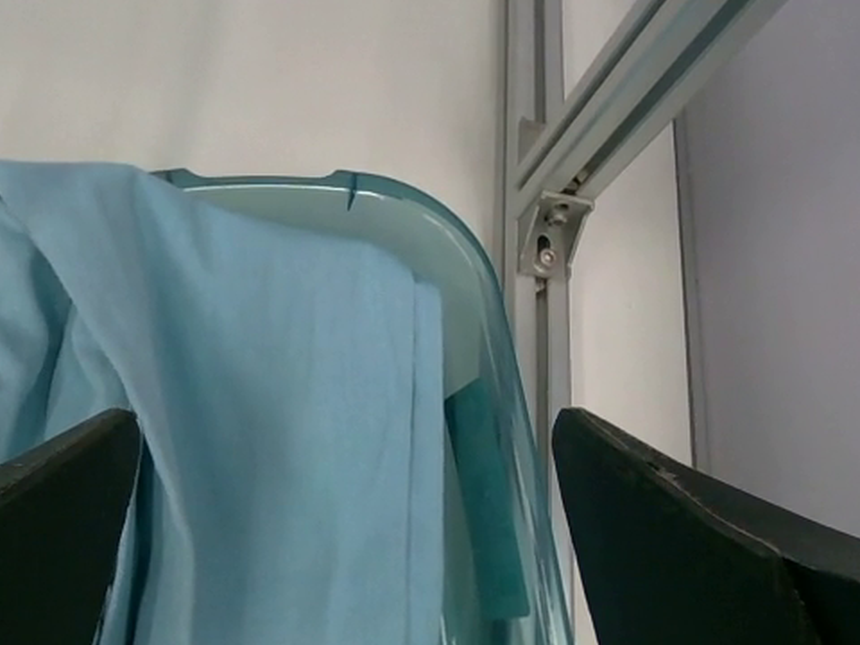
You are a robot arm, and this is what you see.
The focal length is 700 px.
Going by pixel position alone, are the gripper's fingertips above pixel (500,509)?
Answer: Yes.
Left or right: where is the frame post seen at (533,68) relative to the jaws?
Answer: Right.
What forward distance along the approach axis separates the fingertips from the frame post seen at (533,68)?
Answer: Approximately 39.7 cm.
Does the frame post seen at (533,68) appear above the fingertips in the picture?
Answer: Yes.
